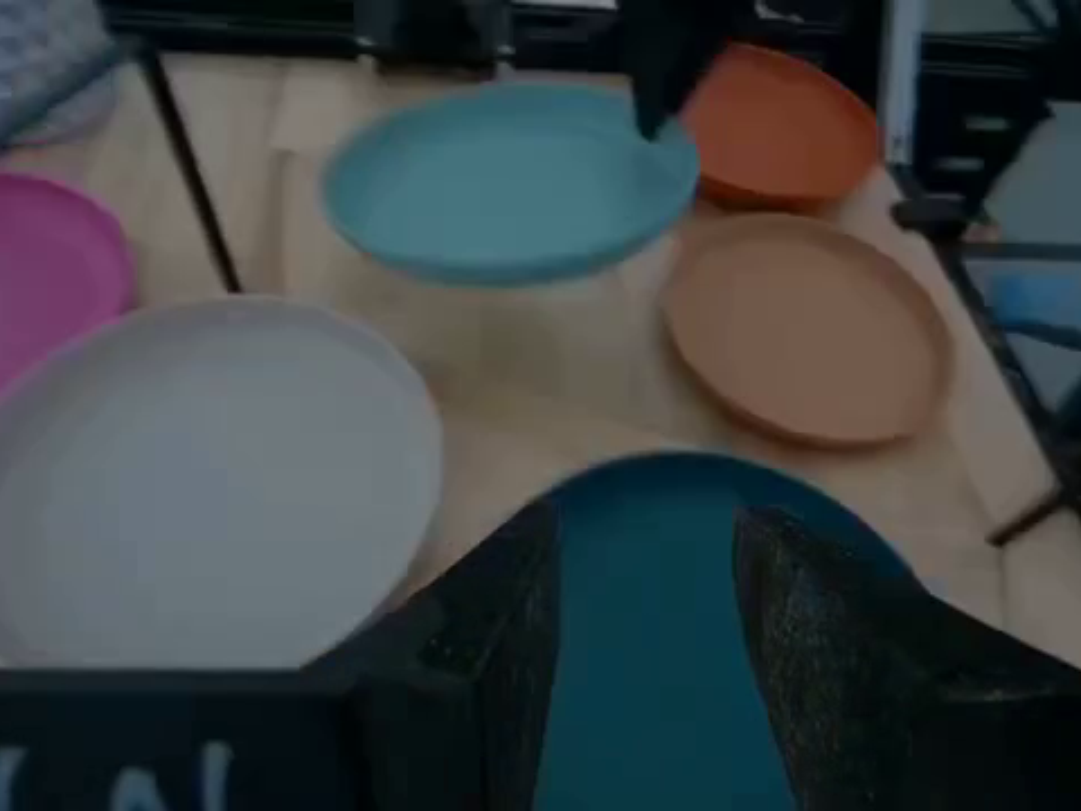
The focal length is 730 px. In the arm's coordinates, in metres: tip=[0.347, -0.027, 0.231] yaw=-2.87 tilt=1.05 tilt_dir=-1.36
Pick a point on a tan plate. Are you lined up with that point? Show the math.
Tan plate: pixel (805, 325)
Spot straight below the gripper: below the image
Error right in the image ≈ 0.151 m
Error up in the image ≈ 0.292 m
Image right, in the arm's axes = (cos(yaw), sin(yaw)) = (cos(-2.87), sin(-2.87)) = (-0.963, -0.268)
Image up, in the arm's axes = (-sin(yaw), cos(yaw)) = (0.268, -0.963)
Move = error right × image right + error up × image up = 0.151 × (-0.963, -0.268) + 0.292 × (0.268, -0.963) = (-0.067, -0.322) m
Goal = tip + move = (0.347, -0.027) + (-0.067, -0.322) = (0.280, -0.349) m
Distance to move = √((-0.067)² + (-0.322)²) = 0.329 m
Lined up (within 0.02 m)? 0.329 ≥ 0.02, so no
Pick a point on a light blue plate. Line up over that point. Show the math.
Light blue plate: pixel (505, 188)
Spot straight below the gripper: below the image
Error right in the image ≈ -0.044 m
Error up in the image ≈ 0.276 m
Image right, in the arm's axes = (cos(yaw), sin(yaw)) = (cos(-2.87), sin(-2.87)) = (-0.963, -0.268)
Image up, in the arm's axes = (-sin(yaw), cos(yaw)) = (0.268, -0.963)
Move = error right × image right + error up × image up = -0.044 × (-0.963, -0.268) + 0.276 × (0.268, -0.963) = (0.116, -0.254) m
Goal = tip + move = (0.347, -0.027) + (0.116, -0.254) = (0.463, -0.281) m
Distance to move = √(0.116² + (-0.254)²) = 0.279 m
Lined up before the move (within 0.02 m)? 0.279 ≥ 0.02, so no
